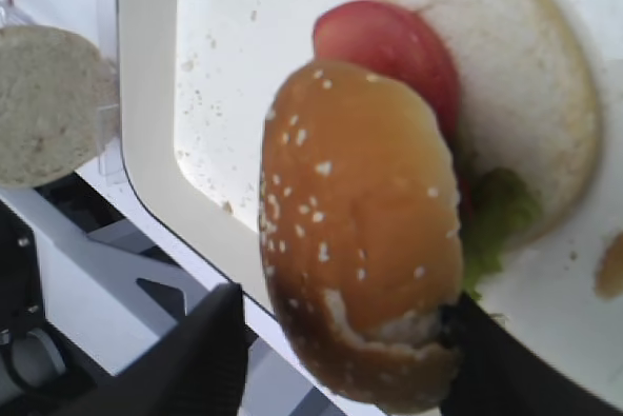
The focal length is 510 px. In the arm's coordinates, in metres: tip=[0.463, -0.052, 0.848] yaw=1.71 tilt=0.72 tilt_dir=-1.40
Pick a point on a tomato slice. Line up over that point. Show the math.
Tomato slice: pixel (382, 37)
Going straight down, the gripper lands at: (338, 324)
Offset right in the picture ~ -0.025 m (measured in the arm's xy plane; from this camera angle, the point appears right of the landing spot)
Offset up in the picture ~ 0.059 m
Picture right, in the arm's axes = (cos(yaw), sin(yaw)) = (cos(1.71), sin(1.71)) = (-0.139, 0.990)
Picture up, in the arm's axes = (-sin(yaw), cos(yaw)) = (-0.990, -0.139)
Move = offset right * picture right + offset up * picture up = -0.025 * (-0.139, 0.990) + 0.059 * (-0.990, -0.139) = (-0.055, -0.033) m
Goal = tip + move = (0.463, -0.052) + (-0.055, -0.033) = (0.408, -0.085) m
Distance to move = sqrt((-0.055)**2 + (-0.033)**2) = 0.064 m
Lined up to begin with (within 0.02 m)? 0.064 >= 0.02, so no
